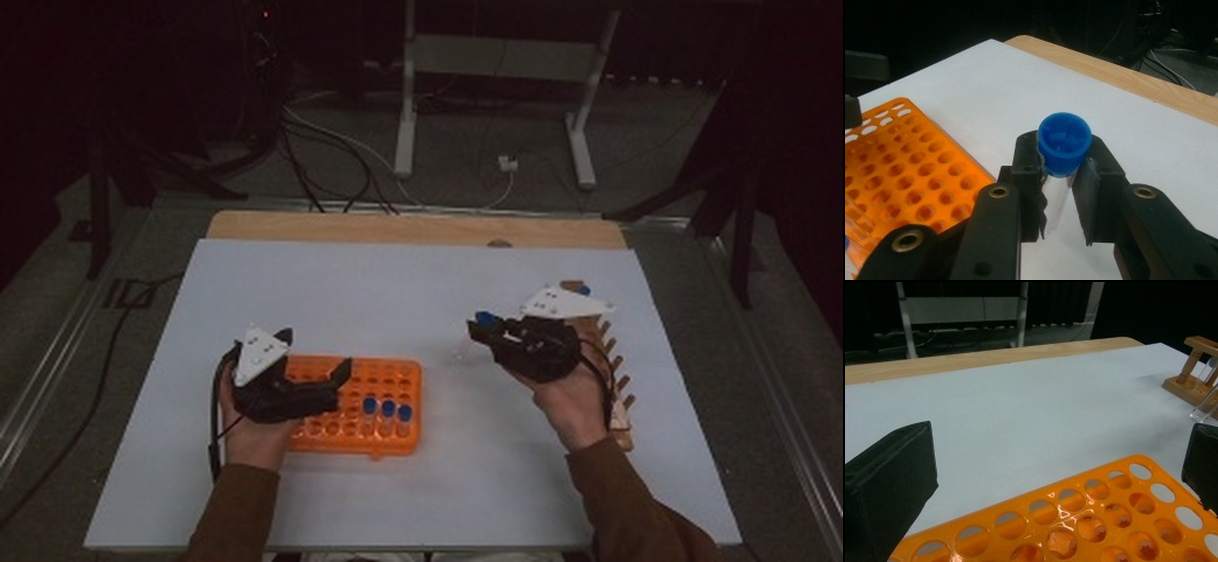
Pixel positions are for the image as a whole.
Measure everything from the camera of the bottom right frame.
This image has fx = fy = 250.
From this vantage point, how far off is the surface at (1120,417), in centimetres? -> about 33.9 centimetres
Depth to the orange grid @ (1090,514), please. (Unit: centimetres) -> about 16.3 centimetres
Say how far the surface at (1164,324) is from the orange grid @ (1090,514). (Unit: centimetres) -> about 123.6 centimetres
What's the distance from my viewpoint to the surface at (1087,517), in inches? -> about 6.4 inches
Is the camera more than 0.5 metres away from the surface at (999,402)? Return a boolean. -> false
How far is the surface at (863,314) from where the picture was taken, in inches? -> about 52.5 inches
